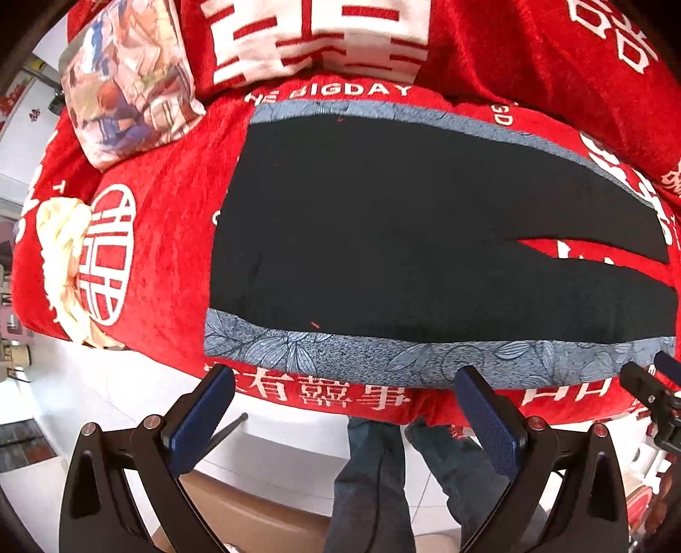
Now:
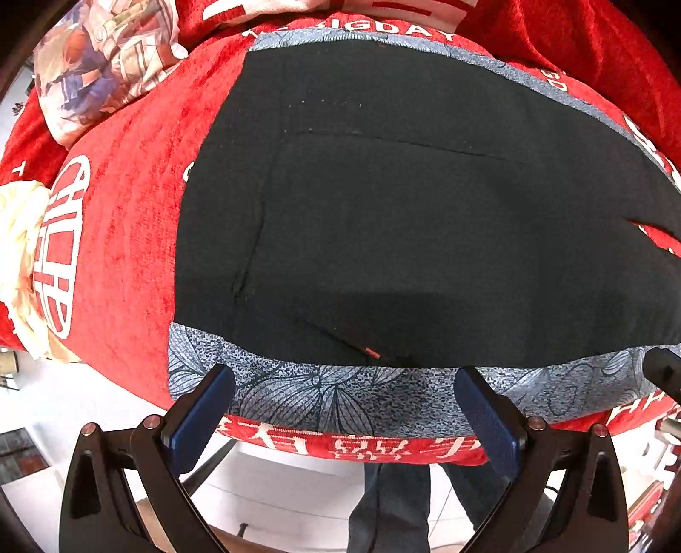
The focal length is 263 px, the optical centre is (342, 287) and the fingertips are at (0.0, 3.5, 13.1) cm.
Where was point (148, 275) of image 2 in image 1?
[192, 280]
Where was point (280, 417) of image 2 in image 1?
[266, 360]
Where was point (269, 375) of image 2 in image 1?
[262, 336]
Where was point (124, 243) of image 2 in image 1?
[172, 259]
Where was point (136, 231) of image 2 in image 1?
[182, 252]
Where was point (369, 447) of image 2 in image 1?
[322, 392]
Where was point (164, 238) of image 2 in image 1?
[203, 258]
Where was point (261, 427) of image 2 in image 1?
[257, 375]
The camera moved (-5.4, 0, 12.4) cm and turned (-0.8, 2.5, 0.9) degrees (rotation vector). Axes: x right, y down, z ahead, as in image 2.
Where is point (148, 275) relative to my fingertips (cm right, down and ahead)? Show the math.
In image 1: (192, 280)
Lens distortion: too large to triangulate
Estimated depth: about 16.5 cm
Right of the camera: about -15.2 cm
Down from the camera: about -1.0 cm
From the fingertips = (right, down, depth) - fingertips = (-15.2, -1.0, 16.5) - (0.0, 3.5, 13.1) = (-15.2, -4.5, 3.4) cm
Between the fingers? no
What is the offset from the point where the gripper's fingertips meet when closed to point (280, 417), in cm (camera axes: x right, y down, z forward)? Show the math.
In image 1: (266, 360)
Lens distortion: too large to triangulate
Estimated depth: about 13.8 cm
Right of the camera: about -3.6 cm
Down from the camera: about 7.6 cm
From the fingertips = (right, down, depth) - fingertips = (-3.6, 7.6, 13.8) - (0.0, 3.5, 13.1) = (-3.6, 4.1, 0.7) cm
Between the fingers? no
